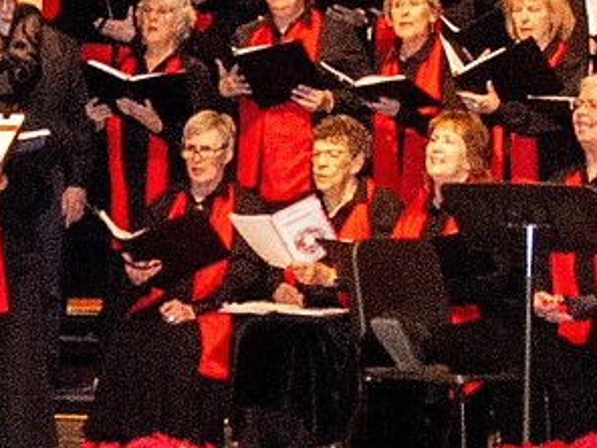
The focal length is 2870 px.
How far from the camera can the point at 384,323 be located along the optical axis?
8.03m

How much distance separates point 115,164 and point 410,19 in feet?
4.73

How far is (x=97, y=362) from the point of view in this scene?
402 inches

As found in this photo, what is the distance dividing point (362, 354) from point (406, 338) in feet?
0.56

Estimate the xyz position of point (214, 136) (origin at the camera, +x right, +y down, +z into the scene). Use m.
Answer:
(-0.26, -0.27, 8.97)

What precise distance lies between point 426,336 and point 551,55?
1.07 m

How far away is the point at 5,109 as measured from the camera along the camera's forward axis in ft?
29.2

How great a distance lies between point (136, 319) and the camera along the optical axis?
9.02 meters

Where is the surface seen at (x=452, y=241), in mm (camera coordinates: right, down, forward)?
(440, 48, 8260)

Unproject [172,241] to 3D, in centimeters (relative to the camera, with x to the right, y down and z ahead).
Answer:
(-37, 5, 838)

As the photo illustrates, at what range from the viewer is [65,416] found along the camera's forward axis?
10943 millimetres

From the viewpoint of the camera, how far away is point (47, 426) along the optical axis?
8.71 metres

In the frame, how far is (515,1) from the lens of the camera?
865 cm

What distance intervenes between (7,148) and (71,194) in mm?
1327

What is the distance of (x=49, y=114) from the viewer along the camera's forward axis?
9.08 metres

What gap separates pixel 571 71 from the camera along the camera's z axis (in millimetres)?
8633

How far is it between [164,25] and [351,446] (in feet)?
5.21

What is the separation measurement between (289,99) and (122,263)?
869mm
